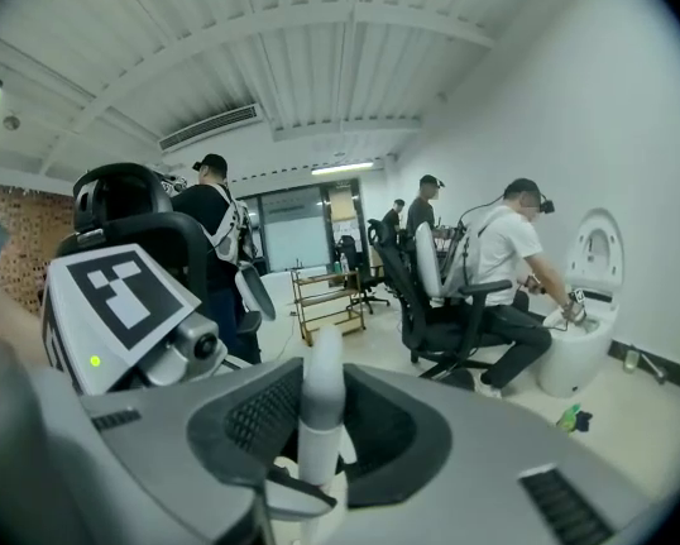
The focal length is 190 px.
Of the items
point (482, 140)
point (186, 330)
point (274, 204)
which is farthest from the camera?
point (274, 204)

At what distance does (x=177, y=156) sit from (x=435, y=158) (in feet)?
12.628

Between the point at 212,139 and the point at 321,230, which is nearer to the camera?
the point at 212,139

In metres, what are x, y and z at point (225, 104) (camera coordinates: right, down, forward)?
(-1.347, -2.033, 1.572)

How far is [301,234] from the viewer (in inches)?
177.79

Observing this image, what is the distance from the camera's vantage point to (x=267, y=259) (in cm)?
449.9

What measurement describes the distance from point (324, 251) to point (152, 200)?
170.44 inches

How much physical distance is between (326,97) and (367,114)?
0.763 meters

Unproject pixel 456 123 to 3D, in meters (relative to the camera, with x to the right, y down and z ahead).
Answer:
(1.545, -1.876, 1.857)

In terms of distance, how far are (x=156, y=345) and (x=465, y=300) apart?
113.3 cm

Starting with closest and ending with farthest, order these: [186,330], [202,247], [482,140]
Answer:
1. [186,330]
2. [202,247]
3. [482,140]

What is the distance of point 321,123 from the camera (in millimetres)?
2461

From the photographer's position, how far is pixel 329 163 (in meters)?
4.011

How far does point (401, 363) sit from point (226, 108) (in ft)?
11.010

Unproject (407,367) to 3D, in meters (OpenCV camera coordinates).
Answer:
(0.533, 0.739, 1.383)

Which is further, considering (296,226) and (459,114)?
(296,226)

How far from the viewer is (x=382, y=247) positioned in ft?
3.239

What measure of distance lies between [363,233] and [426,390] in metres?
4.685

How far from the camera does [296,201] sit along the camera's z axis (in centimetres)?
437.8

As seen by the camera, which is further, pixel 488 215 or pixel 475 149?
pixel 475 149

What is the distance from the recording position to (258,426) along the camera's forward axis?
6.4cm

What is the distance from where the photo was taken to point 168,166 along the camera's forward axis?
2026mm

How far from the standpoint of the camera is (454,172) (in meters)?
2.211
